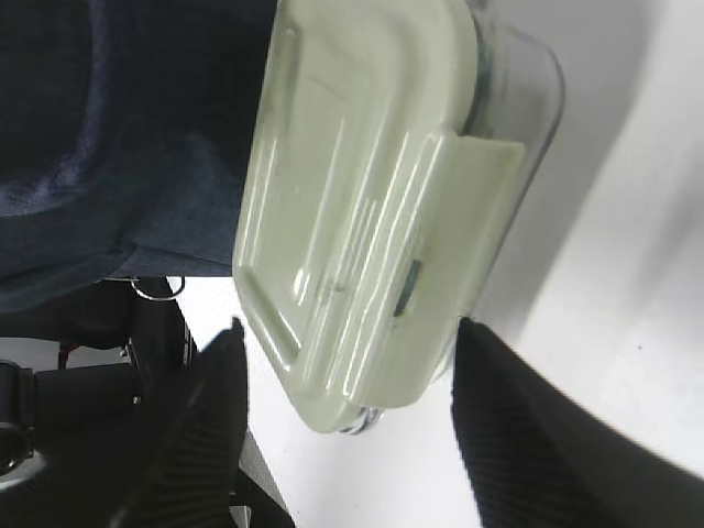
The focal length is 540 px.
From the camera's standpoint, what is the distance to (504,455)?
0.088m

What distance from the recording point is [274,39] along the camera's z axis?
0.177 metres

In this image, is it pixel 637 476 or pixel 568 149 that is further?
pixel 568 149

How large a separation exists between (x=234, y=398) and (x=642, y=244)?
0.351ft

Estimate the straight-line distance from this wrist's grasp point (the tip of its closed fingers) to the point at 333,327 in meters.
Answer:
0.035

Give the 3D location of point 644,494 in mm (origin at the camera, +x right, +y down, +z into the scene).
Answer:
(33, 28, 61)

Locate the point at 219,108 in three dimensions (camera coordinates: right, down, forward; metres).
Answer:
(-0.054, -0.054, 0.215)

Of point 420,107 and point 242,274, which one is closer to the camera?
point 420,107

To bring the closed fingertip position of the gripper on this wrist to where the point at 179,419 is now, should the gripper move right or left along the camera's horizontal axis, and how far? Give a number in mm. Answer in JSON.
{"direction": "left", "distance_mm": 24}

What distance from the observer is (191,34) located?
20.1 centimetres

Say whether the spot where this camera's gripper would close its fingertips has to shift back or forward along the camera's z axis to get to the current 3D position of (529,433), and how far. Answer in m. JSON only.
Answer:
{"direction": "back", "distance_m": 0.044}

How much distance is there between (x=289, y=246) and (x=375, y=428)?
0.110 meters

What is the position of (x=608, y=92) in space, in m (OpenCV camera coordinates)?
(0.068, -0.040, 0.145)

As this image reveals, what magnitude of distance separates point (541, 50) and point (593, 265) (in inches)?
2.57

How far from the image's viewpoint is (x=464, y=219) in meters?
0.135

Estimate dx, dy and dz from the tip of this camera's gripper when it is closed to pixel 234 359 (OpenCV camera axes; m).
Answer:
(-0.022, -0.003, -0.017)

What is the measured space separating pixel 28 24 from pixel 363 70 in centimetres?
11.8

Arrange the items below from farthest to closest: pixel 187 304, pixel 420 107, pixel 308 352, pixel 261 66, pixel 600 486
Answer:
pixel 187 304 → pixel 261 66 → pixel 308 352 → pixel 420 107 → pixel 600 486

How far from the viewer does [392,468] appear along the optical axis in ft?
0.772

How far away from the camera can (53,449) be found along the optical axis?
0.490 metres

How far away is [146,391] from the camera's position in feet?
1.751

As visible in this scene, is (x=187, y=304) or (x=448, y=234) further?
(x=187, y=304)

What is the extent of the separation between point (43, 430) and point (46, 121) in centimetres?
39.7

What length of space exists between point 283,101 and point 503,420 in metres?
0.127

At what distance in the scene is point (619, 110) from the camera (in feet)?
0.469

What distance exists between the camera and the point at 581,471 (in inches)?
2.61

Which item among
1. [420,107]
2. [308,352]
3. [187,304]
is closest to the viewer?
[420,107]
